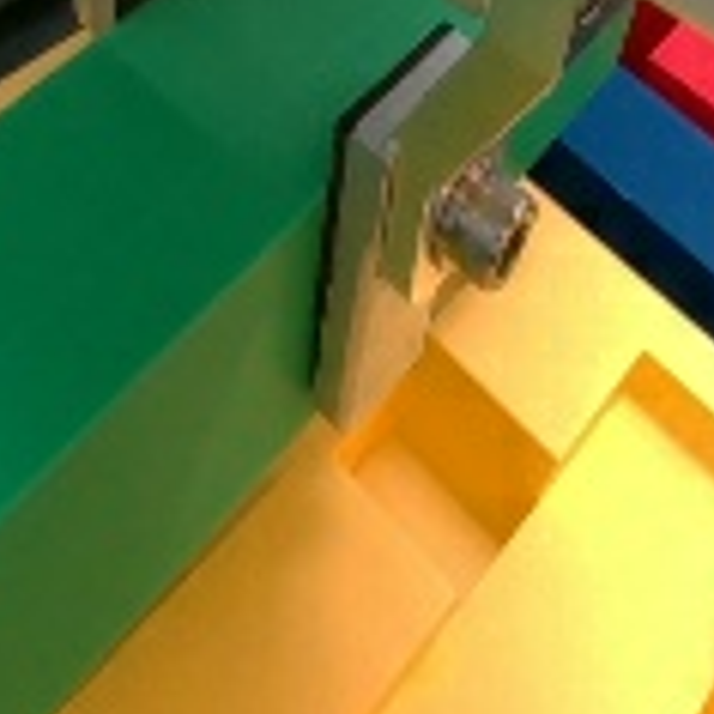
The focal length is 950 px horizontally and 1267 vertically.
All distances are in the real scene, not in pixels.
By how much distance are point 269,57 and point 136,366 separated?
43 mm

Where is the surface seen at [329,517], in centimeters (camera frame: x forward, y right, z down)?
(16.7, -0.5, 2.1)

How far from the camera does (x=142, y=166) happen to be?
116mm

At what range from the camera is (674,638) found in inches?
7.31

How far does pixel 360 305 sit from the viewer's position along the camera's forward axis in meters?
0.121

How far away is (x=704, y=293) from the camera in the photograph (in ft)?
0.843

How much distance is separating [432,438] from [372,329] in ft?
0.271

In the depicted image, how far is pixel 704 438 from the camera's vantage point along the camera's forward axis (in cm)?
20.7

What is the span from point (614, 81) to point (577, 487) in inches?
4.72

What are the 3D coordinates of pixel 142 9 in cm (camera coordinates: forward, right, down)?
(13.0, -3.0, -3.6)

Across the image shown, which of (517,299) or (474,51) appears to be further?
(517,299)

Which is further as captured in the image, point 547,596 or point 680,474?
point 680,474

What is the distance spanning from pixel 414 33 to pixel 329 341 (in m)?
0.034

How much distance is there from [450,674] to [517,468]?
0.128 ft

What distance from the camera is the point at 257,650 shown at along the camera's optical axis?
0.151 metres

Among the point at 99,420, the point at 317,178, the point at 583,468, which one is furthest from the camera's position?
the point at 583,468

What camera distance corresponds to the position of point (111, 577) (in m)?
0.113

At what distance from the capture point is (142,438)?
0.344 ft

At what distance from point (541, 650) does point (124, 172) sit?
0.341 ft

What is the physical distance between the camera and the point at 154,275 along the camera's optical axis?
0.353ft

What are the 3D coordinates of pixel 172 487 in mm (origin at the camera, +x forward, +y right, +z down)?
(115, -23, 12)

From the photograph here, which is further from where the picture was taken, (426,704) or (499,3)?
(426,704)

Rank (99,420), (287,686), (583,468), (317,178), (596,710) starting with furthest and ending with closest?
(583,468)
(596,710)
(287,686)
(317,178)
(99,420)
